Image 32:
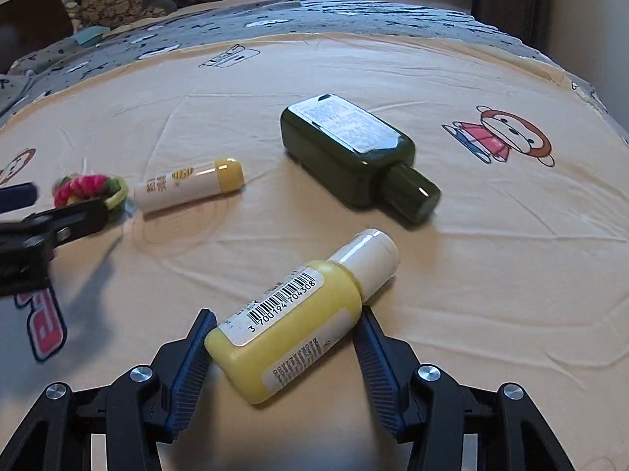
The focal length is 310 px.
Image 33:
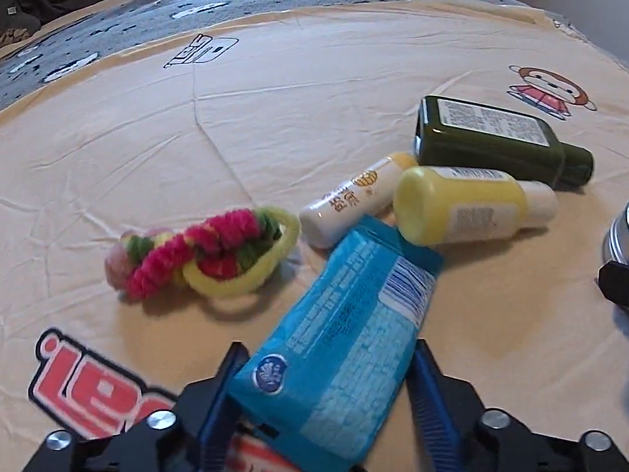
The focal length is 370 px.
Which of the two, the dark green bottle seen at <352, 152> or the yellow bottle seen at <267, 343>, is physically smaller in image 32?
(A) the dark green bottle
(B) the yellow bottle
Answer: (B)
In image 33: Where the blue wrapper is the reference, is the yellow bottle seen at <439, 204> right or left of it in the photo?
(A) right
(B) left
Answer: (A)
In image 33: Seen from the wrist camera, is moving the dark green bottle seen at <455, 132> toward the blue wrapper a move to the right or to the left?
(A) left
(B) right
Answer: (A)
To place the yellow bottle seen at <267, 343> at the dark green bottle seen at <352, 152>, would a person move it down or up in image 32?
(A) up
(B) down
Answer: (A)
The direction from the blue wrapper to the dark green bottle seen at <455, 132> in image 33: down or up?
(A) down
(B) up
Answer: (B)
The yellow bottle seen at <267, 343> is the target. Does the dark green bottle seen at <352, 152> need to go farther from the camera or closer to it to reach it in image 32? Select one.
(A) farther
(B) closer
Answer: (B)
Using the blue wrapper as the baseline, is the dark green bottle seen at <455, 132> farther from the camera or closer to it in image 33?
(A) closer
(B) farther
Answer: (B)
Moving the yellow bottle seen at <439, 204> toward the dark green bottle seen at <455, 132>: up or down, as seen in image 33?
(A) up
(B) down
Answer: (A)
